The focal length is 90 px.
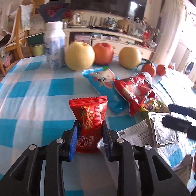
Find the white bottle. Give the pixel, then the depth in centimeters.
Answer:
(54, 45), 18.0 centimeters

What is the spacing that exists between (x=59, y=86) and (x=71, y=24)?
3.905 feet

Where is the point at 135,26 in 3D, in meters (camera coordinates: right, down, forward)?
(0.607, -1.103, 1.033)

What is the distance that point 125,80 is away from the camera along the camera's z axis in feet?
0.614

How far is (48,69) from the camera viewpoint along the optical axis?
233 mm

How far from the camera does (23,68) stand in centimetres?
22.3

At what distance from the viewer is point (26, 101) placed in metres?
0.149

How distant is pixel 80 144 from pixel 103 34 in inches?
55.40

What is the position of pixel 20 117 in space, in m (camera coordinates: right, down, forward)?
(-0.141, 0.035, 0.124)

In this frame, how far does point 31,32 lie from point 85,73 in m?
1.396

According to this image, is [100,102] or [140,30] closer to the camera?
[100,102]

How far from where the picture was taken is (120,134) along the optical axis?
11.9 cm

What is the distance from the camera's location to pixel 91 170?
9.8cm

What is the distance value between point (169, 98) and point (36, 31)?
5.032ft

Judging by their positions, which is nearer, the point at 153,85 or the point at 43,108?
the point at 43,108

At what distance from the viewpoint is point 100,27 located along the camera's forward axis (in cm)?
106.9

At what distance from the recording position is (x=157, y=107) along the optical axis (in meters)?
0.162
